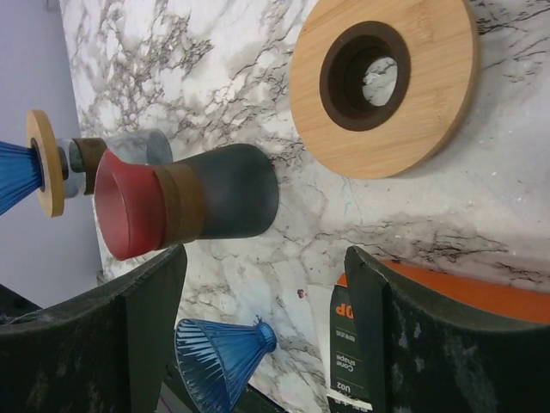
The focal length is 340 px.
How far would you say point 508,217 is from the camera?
0.18 metres

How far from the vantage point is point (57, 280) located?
79.0 centimetres

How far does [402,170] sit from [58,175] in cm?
33.0

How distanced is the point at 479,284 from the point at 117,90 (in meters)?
0.57

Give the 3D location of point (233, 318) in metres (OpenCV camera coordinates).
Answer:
(-0.053, 0.131, 0.400)

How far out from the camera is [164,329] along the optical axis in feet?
0.39

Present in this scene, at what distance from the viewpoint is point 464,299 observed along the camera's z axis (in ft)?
0.54

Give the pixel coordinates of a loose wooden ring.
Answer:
(382, 82)

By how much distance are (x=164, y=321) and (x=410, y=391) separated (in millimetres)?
83

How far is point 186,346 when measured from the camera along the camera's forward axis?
0.34 metres

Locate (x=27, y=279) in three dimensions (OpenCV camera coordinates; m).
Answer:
(-0.565, 0.158, 0.750)

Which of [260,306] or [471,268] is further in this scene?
[260,306]

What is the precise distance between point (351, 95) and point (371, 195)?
0.07 meters

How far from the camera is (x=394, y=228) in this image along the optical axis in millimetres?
227

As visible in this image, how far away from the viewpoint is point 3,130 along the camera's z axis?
0.70 m

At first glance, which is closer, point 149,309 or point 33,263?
point 149,309

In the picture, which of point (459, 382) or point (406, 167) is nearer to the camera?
point (459, 382)

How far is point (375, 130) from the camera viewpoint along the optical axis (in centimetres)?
19.6
